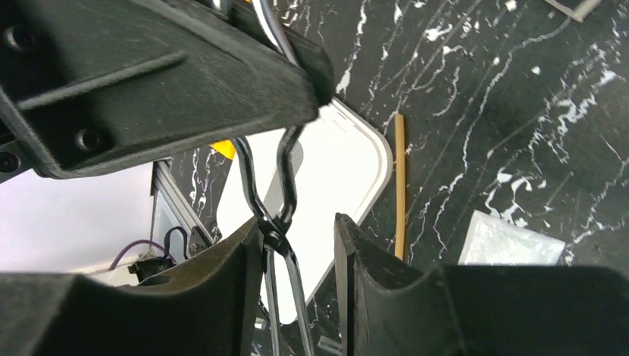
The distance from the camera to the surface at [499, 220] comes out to 23.7 centimeters.
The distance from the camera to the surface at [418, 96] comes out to 27.5 centimeters.
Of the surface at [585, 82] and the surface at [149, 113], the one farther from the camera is the surface at [585, 82].
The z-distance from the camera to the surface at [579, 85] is 19.8 centimeters.
